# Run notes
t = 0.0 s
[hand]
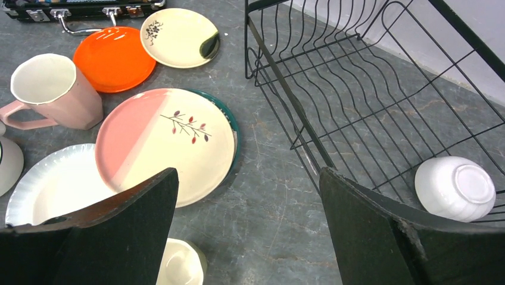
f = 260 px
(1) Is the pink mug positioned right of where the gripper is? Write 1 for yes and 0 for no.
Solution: 0
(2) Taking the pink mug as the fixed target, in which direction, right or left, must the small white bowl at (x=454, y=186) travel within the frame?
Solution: left
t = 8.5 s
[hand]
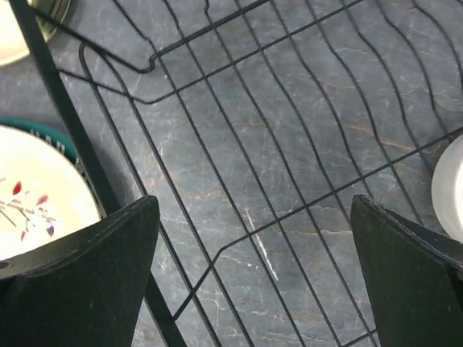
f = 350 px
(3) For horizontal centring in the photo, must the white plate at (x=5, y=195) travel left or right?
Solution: right
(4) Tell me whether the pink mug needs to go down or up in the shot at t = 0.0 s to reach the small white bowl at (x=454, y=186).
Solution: down
